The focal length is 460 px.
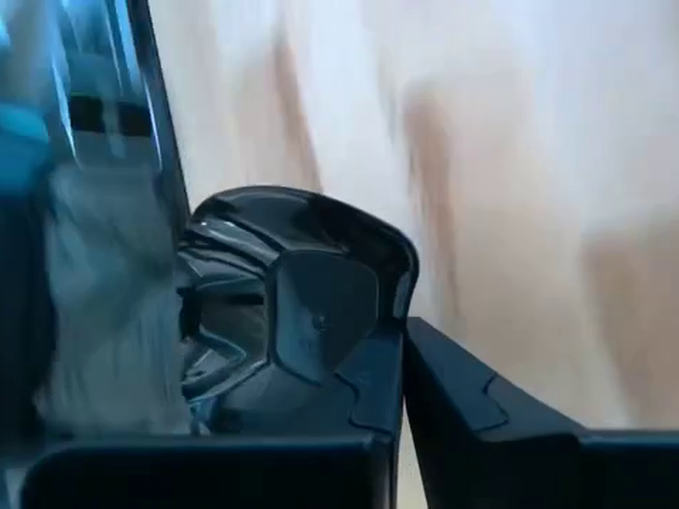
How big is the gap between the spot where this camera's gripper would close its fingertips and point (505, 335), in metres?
0.05

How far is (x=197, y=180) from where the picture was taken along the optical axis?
24.4 cm

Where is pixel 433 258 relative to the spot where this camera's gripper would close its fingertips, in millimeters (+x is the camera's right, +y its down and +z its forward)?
(16, -17, 48)

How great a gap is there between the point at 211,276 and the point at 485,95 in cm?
9.9

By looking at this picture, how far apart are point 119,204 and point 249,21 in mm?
121

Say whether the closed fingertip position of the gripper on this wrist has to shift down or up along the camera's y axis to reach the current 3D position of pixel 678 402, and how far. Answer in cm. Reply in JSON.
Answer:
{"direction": "down", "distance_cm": 2.0}

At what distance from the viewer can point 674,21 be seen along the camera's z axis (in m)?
0.11

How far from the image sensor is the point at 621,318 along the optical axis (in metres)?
0.12

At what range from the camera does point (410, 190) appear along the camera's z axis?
0.16 metres

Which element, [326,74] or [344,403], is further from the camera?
[326,74]

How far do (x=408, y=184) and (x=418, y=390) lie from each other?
9.4cm

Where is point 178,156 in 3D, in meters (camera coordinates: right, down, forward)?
(-0.087, -0.054, 0.253)

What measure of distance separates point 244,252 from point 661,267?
0.353 feet

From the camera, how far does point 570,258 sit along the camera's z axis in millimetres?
128

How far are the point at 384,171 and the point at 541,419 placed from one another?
0.12 m

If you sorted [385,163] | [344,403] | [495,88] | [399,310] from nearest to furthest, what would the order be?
[344,403] → [399,310] → [495,88] → [385,163]

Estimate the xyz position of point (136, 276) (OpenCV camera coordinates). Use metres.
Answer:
(-0.109, 0.012, 0.252)

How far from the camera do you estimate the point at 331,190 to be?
185 mm

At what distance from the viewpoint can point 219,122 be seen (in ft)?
0.75

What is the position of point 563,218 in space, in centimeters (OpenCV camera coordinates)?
(6.5, -1.0, 12.9)

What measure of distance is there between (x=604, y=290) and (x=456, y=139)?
65 millimetres

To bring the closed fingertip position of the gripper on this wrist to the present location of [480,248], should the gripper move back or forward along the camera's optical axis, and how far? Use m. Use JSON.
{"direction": "forward", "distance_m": 0.037}

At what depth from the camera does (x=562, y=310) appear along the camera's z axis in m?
0.13

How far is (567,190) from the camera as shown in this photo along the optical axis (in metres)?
0.13

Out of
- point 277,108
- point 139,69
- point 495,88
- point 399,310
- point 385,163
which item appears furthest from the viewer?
point 139,69

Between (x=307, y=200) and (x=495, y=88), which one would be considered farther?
(x=495, y=88)

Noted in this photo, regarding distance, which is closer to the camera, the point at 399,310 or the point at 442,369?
the point at 442,369
